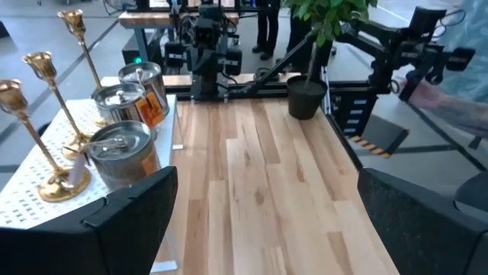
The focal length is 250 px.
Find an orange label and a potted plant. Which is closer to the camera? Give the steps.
Orange label: at (148, 104), depth ≈ 38.6 cm
Potted plant: at (328, 12), depth ≈ 54.6 cm
Comparison: 38.6 < 54.6
Closer to the camera: orange label
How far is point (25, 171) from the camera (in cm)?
37.7
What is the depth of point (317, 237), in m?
0.471
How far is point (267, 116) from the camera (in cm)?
77.6
